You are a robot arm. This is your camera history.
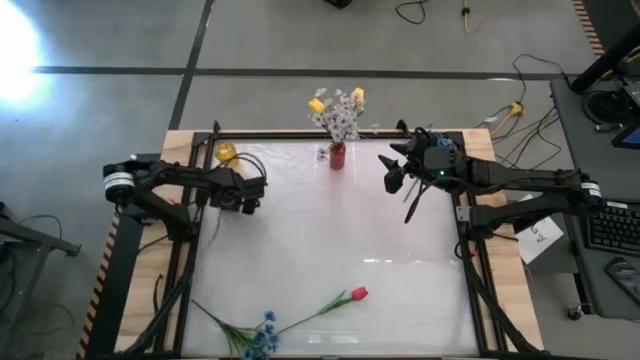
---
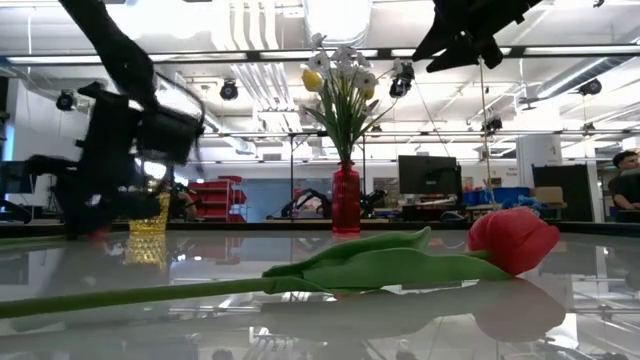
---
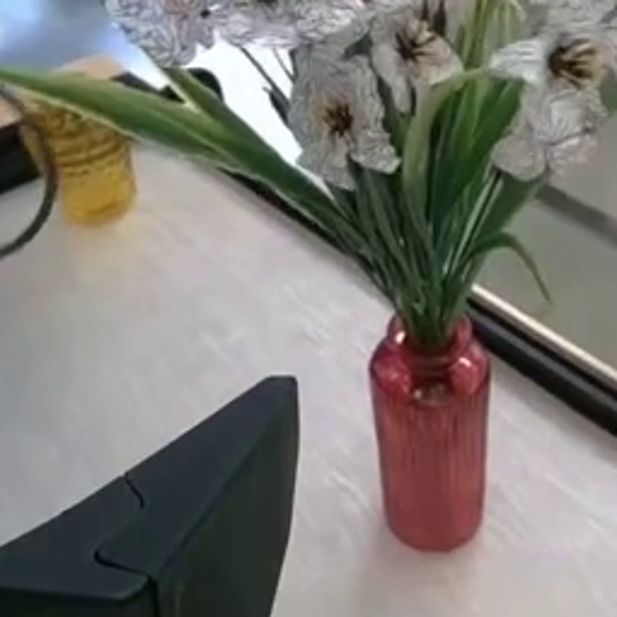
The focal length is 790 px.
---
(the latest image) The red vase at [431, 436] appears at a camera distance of 34.0 cm.
